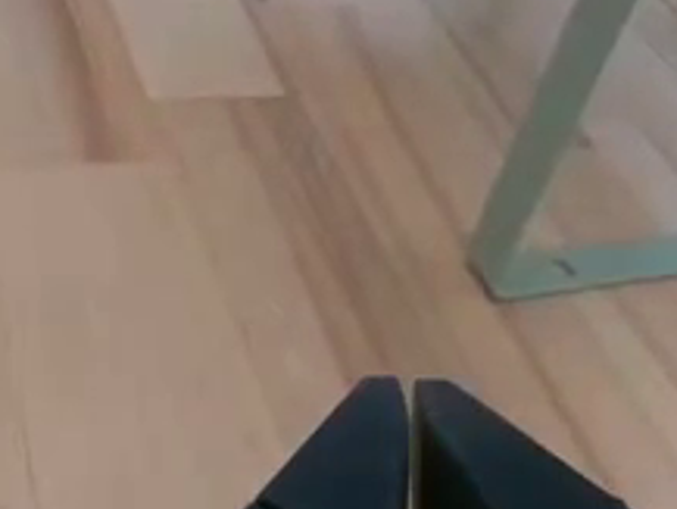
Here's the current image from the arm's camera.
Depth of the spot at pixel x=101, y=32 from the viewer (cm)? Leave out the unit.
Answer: 29.8
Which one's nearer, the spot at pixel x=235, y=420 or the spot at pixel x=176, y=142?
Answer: spot at pixel x=235, y=420
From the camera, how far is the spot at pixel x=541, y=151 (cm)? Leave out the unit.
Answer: 23.1
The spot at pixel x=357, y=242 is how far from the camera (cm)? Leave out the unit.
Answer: 26.1
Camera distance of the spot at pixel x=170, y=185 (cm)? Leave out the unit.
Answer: 25.8
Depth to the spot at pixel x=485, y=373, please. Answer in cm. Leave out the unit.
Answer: 23.9
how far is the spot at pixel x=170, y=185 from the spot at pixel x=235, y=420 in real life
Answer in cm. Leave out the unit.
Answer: 7.3
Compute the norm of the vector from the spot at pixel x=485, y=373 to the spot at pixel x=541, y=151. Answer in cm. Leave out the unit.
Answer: 5.3
